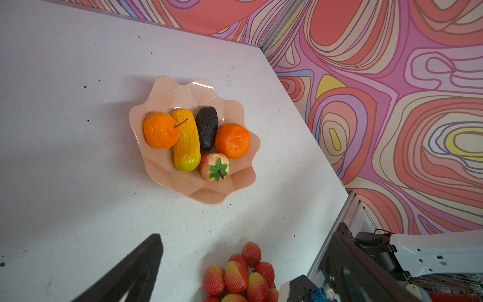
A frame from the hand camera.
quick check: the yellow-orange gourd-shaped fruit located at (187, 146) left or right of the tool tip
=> Left, no doubt.
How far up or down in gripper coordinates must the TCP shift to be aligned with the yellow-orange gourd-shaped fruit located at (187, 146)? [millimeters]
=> You'd move 47 mm down.
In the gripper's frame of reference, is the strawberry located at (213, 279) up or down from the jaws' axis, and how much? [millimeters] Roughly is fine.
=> 194 mm down in the wrist view.
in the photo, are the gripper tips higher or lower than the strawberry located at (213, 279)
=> In the photo, the gripper tips appear higher than the strawberry located at (213, 279).
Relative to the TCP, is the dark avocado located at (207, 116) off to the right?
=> No
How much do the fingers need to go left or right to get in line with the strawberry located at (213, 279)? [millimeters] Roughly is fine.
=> Should be 42 mm to the left.
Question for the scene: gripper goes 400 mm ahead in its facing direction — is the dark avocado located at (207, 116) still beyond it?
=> No
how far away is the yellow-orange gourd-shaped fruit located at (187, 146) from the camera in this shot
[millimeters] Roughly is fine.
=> 308 mm, roughly.
